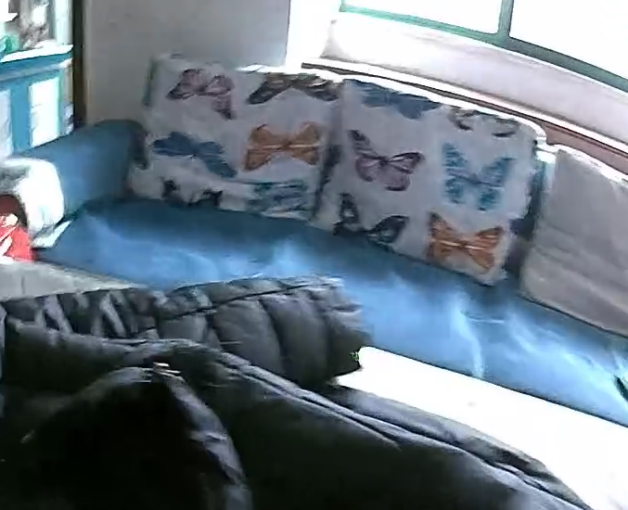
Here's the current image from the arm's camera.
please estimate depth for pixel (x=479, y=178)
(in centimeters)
Somewhere near 175.0 cm.
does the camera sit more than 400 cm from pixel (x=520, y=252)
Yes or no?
No
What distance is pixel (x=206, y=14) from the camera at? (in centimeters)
Its depth is about 206.8 cm.
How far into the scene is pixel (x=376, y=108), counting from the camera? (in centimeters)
About 180.2 cm from the camera.
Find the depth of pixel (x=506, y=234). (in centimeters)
Depth: 175.2 cm.
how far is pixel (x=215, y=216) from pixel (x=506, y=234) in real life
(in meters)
Around 0.920 m.
